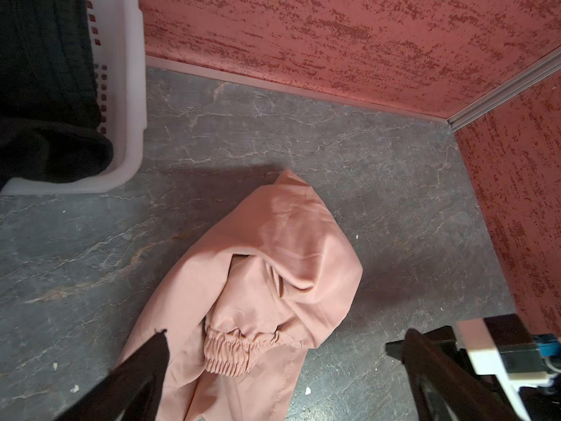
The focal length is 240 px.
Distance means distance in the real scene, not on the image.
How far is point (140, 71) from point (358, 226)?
391 millimetres

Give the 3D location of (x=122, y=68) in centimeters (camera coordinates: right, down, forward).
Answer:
(-16.6, -13.9, 25.1)

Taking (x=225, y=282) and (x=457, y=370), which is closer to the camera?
(x=457, y=370)

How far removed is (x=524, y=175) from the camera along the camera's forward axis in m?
0.604

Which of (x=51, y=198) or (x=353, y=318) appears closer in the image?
(x=51, y=198)

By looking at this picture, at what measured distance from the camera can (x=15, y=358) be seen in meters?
0.233

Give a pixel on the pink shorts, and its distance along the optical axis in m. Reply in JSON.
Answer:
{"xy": [261, 291], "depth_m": 0.228}

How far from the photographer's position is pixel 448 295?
1.611 feet

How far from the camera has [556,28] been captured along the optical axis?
1.528 ft

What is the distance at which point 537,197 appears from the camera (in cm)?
58.1

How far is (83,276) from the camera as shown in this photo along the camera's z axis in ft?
0.885

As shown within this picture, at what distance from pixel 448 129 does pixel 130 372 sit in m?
0.853

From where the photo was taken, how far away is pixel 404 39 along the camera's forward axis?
0.430m

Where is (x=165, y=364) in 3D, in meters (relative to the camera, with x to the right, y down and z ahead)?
(-0.045, 0.056, 0.094)

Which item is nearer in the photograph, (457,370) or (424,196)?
(457,370)

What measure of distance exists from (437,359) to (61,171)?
0.265 metres

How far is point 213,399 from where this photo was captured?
0.238m

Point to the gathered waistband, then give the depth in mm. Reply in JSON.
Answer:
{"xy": [232, 350], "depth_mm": 235}

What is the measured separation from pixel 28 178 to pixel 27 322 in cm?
15.5
